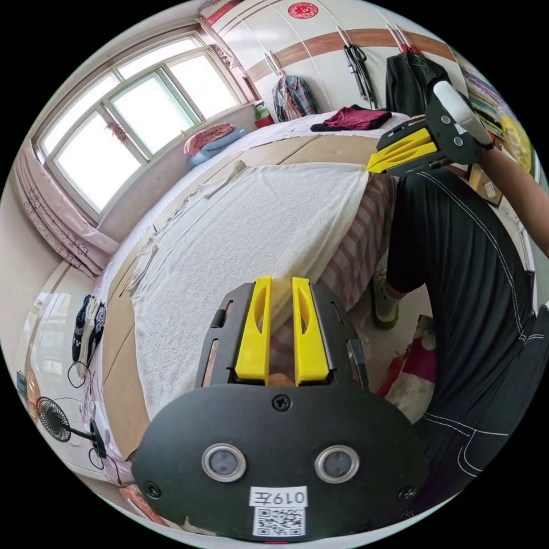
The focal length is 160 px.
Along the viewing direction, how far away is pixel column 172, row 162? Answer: Somewhere near 222.7 cm.
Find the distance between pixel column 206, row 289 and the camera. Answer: The depth is 38.1 cm.
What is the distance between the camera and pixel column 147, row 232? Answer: Roughly 113.4 cm.
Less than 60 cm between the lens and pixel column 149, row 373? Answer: Yes.
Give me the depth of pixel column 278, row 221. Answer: Somewhere near 39.3 cm.
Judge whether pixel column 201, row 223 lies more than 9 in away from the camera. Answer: Yes.
